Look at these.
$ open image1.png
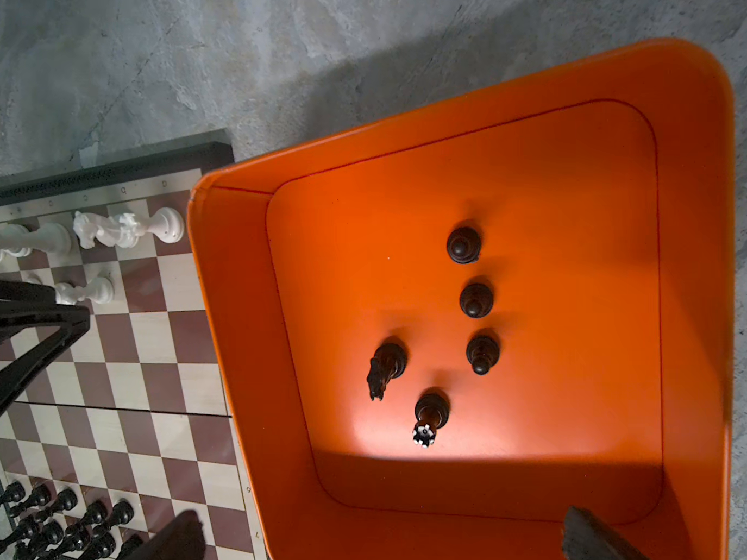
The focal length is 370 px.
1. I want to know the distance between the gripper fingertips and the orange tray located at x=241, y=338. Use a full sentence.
The distance from the fingertips to the orange tray located at x=241, y=338 is 112 mm.
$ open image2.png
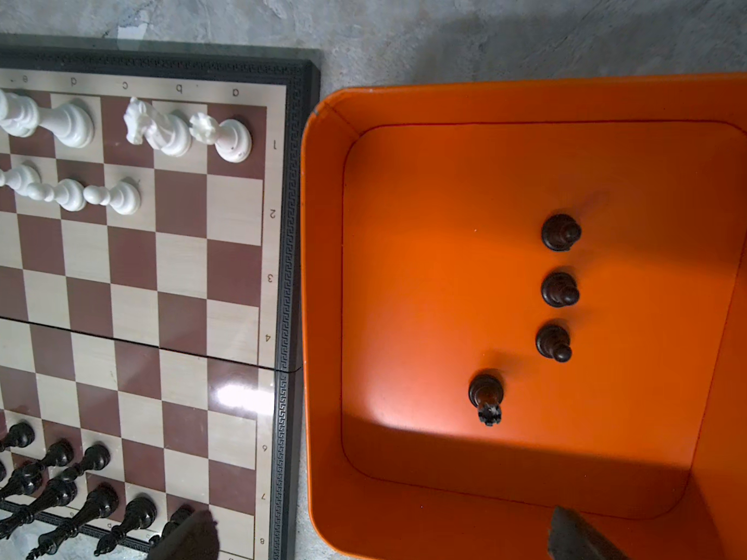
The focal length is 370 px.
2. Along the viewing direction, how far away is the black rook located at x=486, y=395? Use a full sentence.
From the viewpoint of this photo, the black rook located at x=486, y=395 is 181 mm away.
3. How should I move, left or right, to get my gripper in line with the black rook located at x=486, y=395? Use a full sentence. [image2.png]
For alignment with the black rook located at x=486, y=395, the direction of travel is right.
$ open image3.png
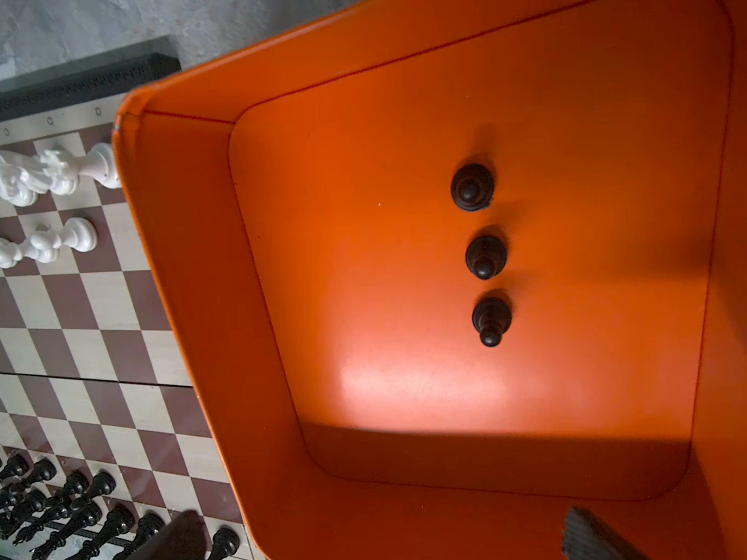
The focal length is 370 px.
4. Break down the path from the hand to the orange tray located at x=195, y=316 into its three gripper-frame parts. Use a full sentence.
The three-part move needed to put the fingertips on the orange tray located at x=195, y=316 is 70 mm to the left, 26 mm up and 65 mm forward.
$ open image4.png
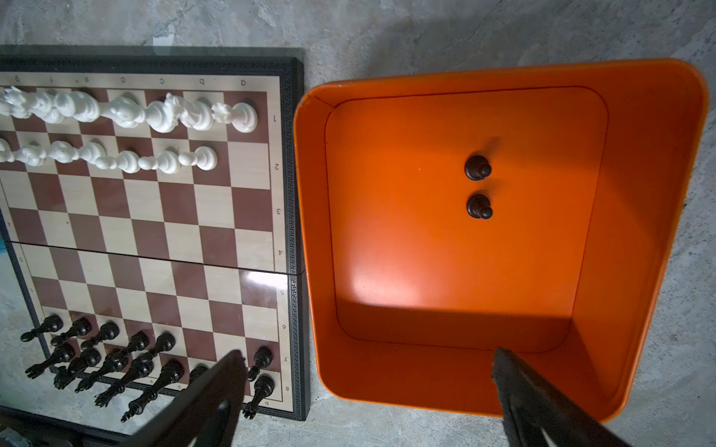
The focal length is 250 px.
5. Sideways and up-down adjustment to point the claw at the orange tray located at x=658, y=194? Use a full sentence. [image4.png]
The planar move that aligns the end effector with the orange tray located at x=658, y=194 is 142 mm to the right and 43 mm up.
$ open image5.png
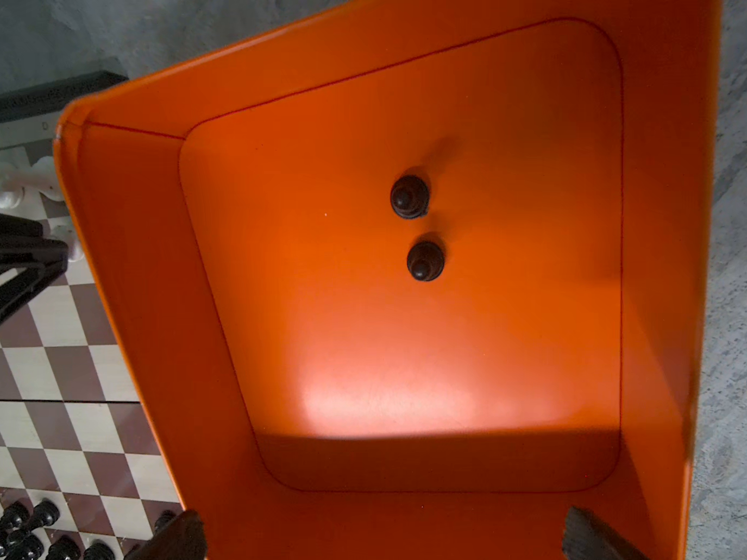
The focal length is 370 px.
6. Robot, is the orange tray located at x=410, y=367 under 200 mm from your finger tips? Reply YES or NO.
YES.
